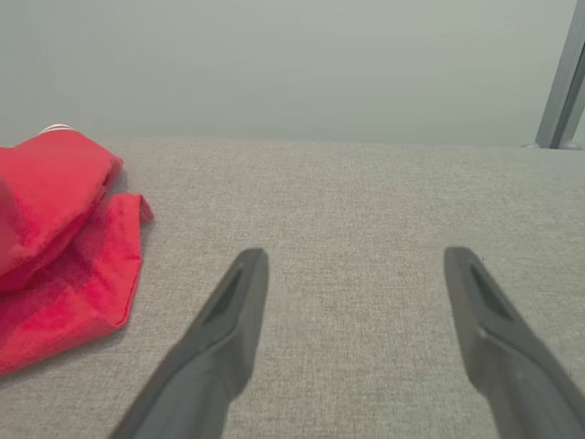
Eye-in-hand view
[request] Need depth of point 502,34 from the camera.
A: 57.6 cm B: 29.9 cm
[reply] A: 57.6 cm
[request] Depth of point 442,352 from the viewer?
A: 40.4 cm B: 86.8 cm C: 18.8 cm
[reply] C: 18.8 cm
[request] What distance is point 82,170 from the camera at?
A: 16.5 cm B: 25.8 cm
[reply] B: 25.8 cm
